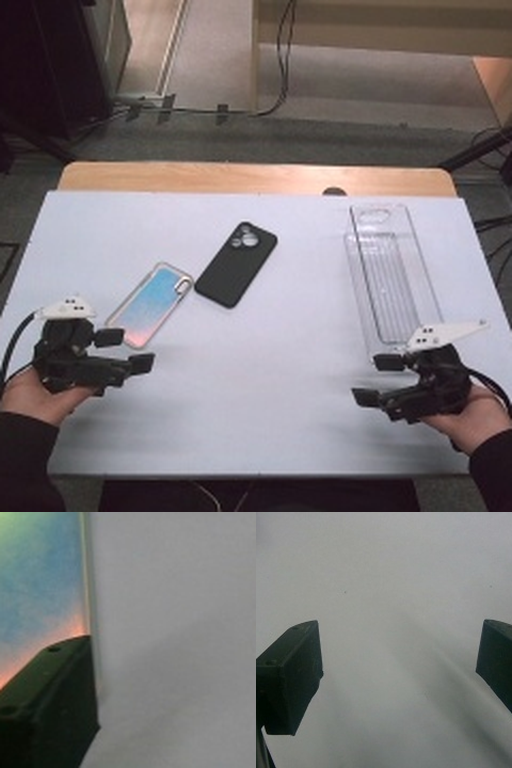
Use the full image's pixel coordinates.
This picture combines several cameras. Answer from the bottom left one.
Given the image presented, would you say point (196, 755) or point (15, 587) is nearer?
point (196, 755)

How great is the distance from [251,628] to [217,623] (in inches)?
0.69

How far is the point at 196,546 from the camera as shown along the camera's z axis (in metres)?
0.21

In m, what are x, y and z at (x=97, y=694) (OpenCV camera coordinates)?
(-0.011, 0.021, 0.162)

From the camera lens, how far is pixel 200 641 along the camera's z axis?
182 millimetres

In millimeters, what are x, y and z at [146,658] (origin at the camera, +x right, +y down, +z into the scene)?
(9, 8, 173)

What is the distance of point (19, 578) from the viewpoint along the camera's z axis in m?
0.18

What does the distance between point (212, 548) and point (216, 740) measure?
0.10 metres

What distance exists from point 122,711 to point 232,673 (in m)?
0.05

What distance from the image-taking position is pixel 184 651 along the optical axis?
6.99 inches

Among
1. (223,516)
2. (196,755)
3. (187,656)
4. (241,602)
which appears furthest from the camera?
(223,516)

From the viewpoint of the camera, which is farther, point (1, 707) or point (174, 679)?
point (174, 679)

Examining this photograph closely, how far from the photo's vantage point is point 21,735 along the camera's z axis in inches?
2.71

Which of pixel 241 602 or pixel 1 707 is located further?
pixel 241 602

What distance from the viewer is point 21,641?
0.546ft

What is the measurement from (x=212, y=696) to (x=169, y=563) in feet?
0.23

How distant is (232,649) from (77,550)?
8.4 centimetres

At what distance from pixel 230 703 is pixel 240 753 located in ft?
0.07

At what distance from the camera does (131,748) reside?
0.503 feet

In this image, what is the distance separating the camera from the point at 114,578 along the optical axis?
0.19 metres

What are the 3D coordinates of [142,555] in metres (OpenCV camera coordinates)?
(0.008, -0.040, 0.199)

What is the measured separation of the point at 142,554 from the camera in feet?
0.65

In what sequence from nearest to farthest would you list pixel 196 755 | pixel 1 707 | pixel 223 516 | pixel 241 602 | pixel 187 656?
pixel 1 707 → pixel 196 755 → pixel 187 656 → pixel 241 602 → pixel 223 516
